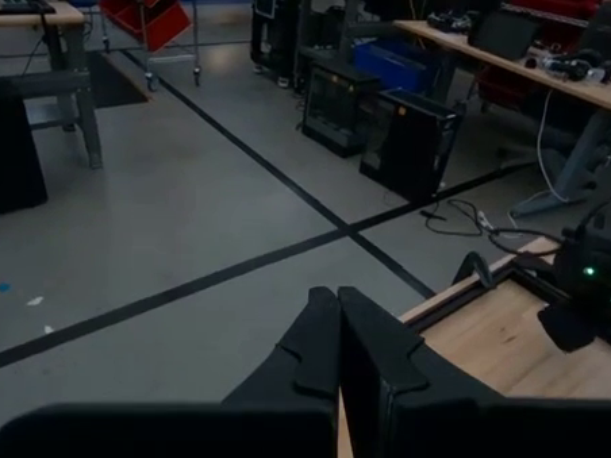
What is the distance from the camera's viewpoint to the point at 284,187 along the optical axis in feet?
8.525

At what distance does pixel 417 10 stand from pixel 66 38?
8.394ft

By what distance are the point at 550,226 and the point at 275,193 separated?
1.604 metres

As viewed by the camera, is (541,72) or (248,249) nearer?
(248,249)

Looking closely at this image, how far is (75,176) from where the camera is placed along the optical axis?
7.917ft

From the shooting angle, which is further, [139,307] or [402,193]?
[402,193]

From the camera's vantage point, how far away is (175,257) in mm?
1976

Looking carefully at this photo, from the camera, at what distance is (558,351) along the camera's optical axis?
0.665 metres

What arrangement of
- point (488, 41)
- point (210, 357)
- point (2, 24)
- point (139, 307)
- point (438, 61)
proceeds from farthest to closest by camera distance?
point (438, 61), point (488, 41), point (2, 24), point (139, 307), point (210, 357)

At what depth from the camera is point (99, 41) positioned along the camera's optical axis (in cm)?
435.1

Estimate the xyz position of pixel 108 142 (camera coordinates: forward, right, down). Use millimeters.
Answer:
(2786, -1280, -561)

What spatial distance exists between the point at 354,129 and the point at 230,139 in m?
0.854

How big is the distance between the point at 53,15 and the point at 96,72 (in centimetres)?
197.8

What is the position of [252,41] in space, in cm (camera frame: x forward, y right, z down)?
(429.3, -53.1, -184.8)

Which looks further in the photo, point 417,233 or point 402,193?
point 402,193

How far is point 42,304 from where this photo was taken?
5.427 ft

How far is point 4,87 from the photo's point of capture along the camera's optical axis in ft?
6.200

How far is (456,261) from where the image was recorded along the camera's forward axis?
2204mm

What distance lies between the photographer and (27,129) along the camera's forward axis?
194.1cm

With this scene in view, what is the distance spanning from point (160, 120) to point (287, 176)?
44.28 inches

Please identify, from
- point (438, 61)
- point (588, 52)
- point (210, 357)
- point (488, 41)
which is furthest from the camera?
point (438, 61)

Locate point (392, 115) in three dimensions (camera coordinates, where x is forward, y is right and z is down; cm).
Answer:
(253.9, 49.7, -65.1)

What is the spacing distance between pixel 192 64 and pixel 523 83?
9.572 ft
